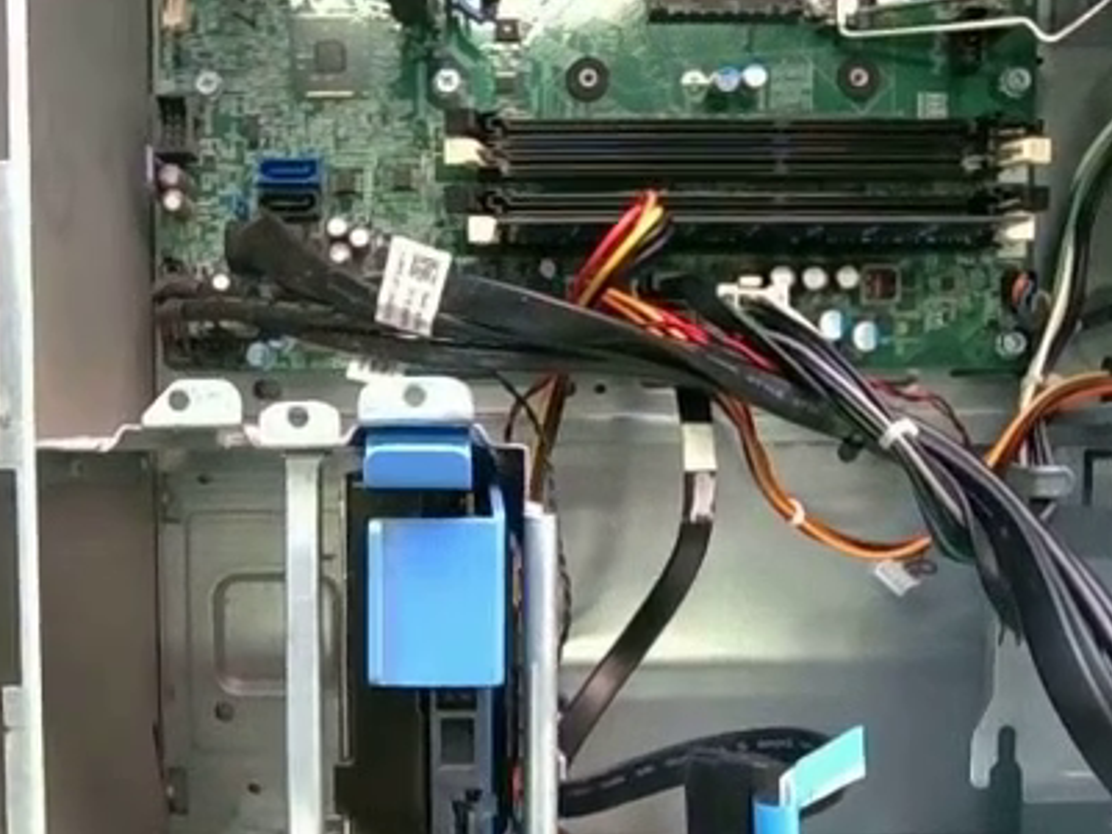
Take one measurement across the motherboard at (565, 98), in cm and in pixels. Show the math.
True span ≈ 24.1 cm
Endpoints: (156, 98), (1035, 98)
Span in the image = 1035 − 156 = 879 px
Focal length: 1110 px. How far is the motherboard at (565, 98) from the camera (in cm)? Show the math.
Distance from the camera = focal length × true span ÷ span in the image = 1110 × 24.1 ÷ 879 = 30.4 cm
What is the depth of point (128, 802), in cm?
28.1
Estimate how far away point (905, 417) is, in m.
0.245
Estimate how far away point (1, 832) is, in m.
0.161
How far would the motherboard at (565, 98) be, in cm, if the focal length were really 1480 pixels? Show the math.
Distance from the camera = focal length × true span ÷ span in the image = 1480 × 24.1 ÷ 879 = 40.6 cm
